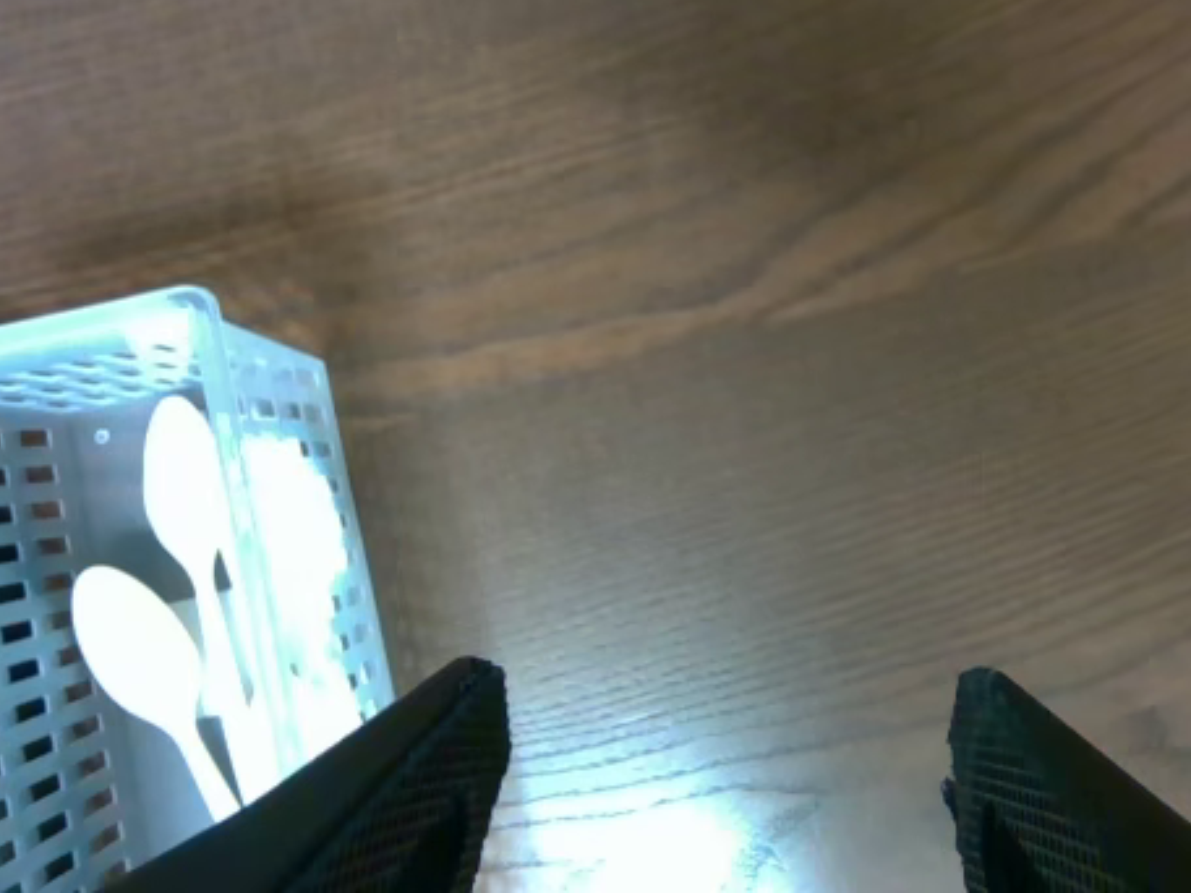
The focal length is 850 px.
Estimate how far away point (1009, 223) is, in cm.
33.0
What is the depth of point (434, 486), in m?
0.326
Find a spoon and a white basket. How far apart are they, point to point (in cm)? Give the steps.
Spoon: at (131, 633), depth ≈ 30.4 cm
White basket: at (48, 797), depth ≈ 28.6 cm
Gap across the image ≈ 5.4 cm
Depth gap = 30.4 − 28.6 = 1.8 cm
Straight-line distance = √(gap across the image² + depth gap²) = √(5.4² + 1.8²) = 5.7 cm
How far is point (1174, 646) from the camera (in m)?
0.324
